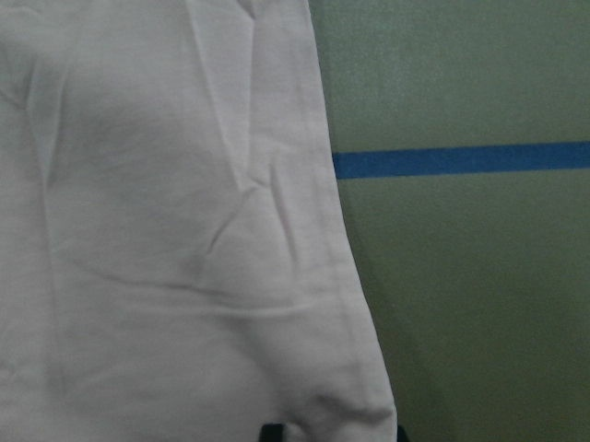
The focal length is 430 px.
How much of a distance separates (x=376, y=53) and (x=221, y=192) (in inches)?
3.04

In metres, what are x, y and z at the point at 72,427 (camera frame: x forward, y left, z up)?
(0.147, 0.078, -0.072)

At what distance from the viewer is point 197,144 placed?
0.503 feet

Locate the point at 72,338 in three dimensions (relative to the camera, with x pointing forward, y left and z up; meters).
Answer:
(0.151, 0.079, -0.042)

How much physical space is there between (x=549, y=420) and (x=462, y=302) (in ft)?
0.164

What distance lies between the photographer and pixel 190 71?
0.158 meters

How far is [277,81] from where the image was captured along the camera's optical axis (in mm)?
158

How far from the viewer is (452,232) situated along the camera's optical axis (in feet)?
0.505

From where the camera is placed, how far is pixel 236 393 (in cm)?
14.7

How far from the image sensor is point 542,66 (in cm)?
15.9

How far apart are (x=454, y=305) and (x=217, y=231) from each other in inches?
3.46

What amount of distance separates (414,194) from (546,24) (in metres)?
0.083

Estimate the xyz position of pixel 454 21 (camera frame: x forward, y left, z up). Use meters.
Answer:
(0.161, -0.060, 0.075)

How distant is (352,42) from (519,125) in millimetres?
69

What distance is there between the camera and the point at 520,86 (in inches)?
6.23

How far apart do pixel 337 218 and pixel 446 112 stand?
5.7cm

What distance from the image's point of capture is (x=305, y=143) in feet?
0.513

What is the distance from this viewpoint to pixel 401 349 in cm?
15.0
